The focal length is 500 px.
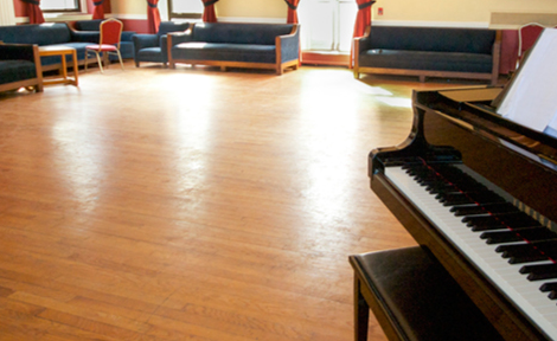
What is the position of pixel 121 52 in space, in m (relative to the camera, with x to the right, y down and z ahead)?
(-2.74, -2.09, 8.69)

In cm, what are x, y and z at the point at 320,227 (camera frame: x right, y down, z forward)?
(22, 29, 265)

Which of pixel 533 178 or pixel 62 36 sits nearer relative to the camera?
pixel 533 178

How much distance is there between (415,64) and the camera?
6798mm

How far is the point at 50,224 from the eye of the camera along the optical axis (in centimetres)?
278

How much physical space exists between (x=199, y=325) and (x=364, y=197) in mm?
1417

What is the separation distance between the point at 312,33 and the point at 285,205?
19.8ft

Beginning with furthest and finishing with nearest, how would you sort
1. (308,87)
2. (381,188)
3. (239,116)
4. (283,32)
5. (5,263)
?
1. (283,32)
2. (308,87)
3. (239,116)
4. (5,263)
5. (381,188)

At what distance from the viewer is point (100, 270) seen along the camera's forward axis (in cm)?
232

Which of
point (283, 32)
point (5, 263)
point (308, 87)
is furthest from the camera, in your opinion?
point (283, 32)

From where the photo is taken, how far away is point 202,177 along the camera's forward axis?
135 inches

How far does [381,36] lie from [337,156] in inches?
173

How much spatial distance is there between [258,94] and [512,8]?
3.97 m

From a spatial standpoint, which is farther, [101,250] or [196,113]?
[196,113]

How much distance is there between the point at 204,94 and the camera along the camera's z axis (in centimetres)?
623

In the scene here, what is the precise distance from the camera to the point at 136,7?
30.9ft

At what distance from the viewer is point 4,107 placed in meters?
5.62

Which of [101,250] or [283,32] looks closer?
[101,250]

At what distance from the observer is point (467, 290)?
3.49 ft

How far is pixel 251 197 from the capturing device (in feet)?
10.1

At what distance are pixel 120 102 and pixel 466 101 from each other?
15.7 feet

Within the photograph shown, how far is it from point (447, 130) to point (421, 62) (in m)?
5.61

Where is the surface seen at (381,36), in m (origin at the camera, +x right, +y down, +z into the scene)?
(1.61, -2.11, 7.52)
